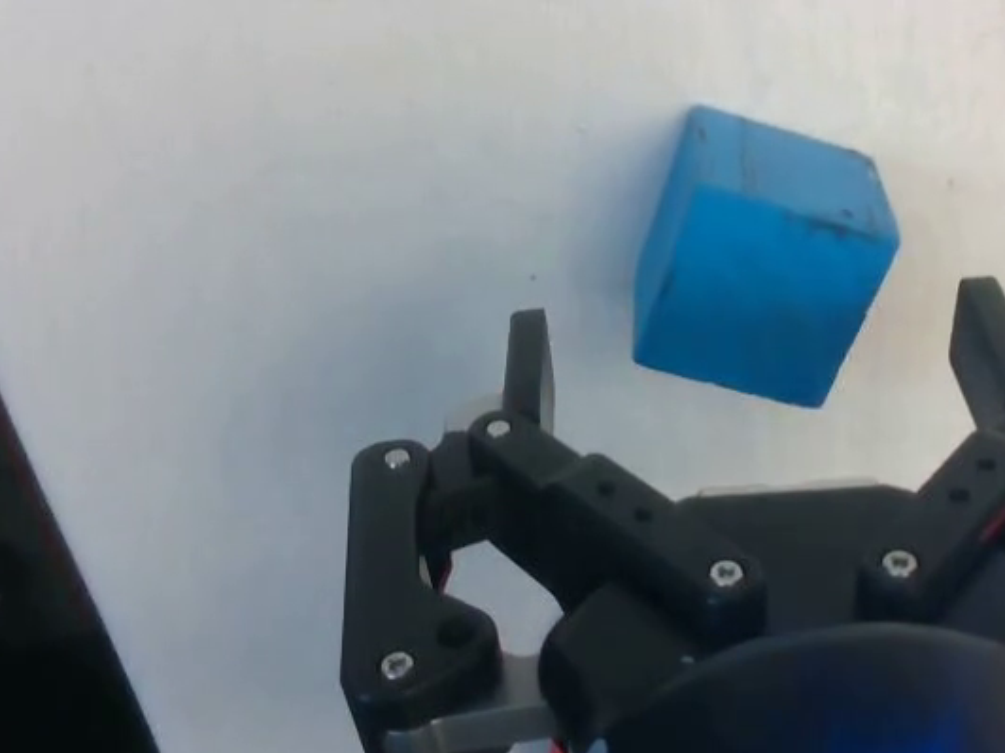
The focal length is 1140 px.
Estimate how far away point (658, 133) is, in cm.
29.9
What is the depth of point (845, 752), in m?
0.107
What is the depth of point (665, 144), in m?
0.301
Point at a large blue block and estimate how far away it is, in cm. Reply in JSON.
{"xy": [771, 240], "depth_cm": 26.3}
